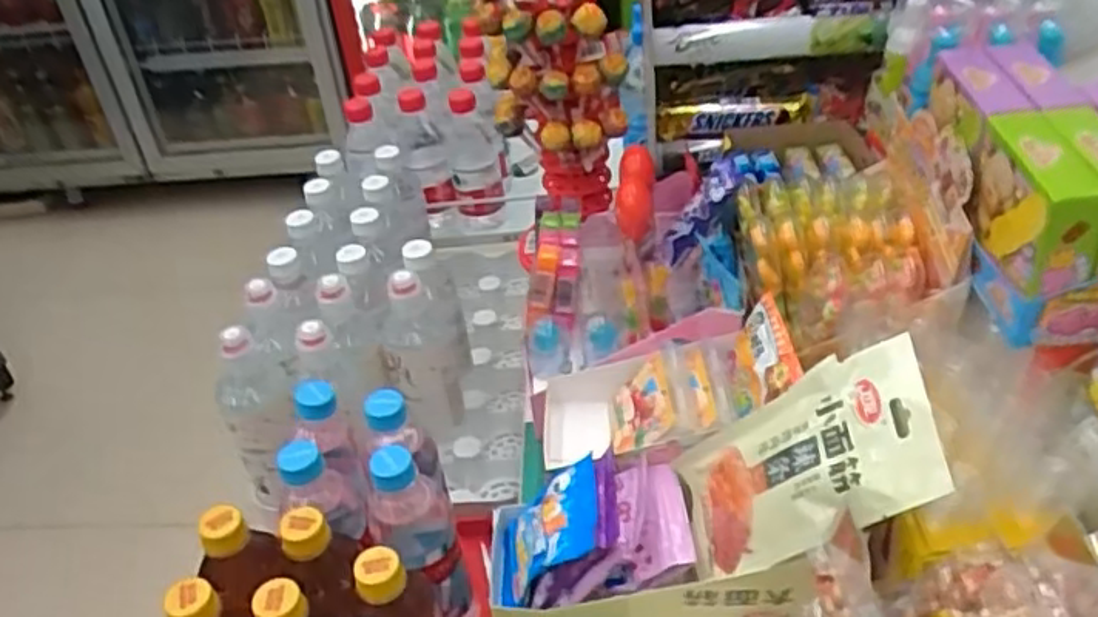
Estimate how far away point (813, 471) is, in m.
0.51
